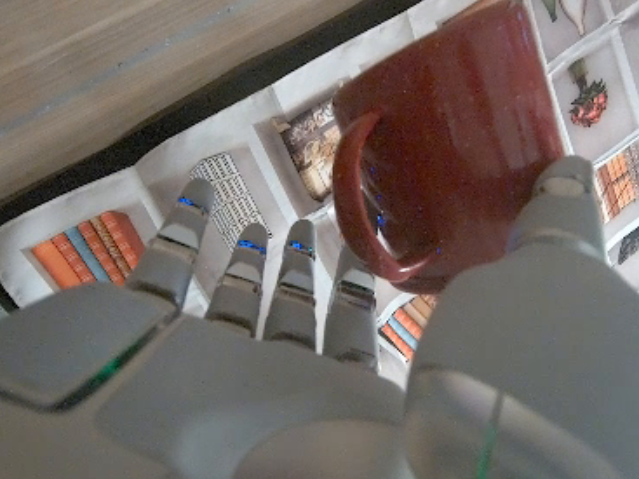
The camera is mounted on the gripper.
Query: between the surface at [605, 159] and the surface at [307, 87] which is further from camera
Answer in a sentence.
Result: Of the surface at [605, 159] and the surface at [307, 87], the more distant from the viewpoint is the surface at [605, 159].
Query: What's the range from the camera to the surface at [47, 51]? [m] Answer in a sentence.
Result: The surface at [47, 51] has a depth from the camera of 0.28 metres.
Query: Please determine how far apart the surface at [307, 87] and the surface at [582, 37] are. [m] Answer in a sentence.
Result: The surface at [582, 37] lies at a distance from the surface at [307, 87] of about 0.53 metres.
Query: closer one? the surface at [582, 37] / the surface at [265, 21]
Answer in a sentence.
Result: Comparing how far the surface at [582, 37] and the surface at [265, 21] are from the camera, the nearer is the surface at [265, 21].
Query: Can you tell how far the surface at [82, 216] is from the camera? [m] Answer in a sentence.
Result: The surface at [82, 216] has a depth from the camera of 0.56 metres.
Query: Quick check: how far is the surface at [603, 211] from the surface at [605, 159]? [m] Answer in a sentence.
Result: The estimated distance from the surface at [605, 159] to the surface at [603, 211] is 0.10 metres.
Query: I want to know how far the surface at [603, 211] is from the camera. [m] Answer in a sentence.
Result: The camera is separated from the surface at [603, 211] by 0.73 metres.
